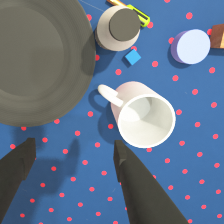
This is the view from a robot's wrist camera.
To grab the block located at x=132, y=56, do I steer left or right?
right

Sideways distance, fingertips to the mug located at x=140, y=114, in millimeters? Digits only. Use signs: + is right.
107

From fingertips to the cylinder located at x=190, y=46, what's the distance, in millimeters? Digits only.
264

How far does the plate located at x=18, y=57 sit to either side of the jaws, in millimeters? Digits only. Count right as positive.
-108

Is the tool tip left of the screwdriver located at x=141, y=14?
yes

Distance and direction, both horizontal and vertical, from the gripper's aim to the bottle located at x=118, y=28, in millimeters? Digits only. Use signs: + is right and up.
[41, 102]

